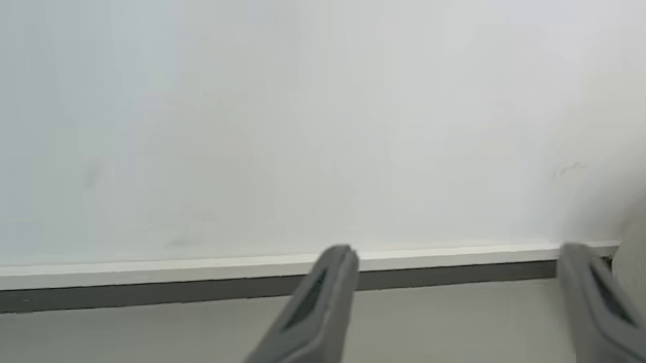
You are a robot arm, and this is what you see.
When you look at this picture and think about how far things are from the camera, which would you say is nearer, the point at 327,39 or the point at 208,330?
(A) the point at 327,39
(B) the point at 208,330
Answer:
(A) the point at 327,39
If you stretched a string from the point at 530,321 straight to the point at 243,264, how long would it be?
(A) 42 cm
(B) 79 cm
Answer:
(A) 42 cm
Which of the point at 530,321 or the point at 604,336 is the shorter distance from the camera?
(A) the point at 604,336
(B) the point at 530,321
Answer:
(A) the point at 604,336
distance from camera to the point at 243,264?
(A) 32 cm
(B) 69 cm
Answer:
(B) 69 cm
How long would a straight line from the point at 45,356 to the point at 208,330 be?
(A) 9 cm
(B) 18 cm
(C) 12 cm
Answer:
(B) 18 cm
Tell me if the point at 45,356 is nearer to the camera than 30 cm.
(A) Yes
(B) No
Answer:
(B) No
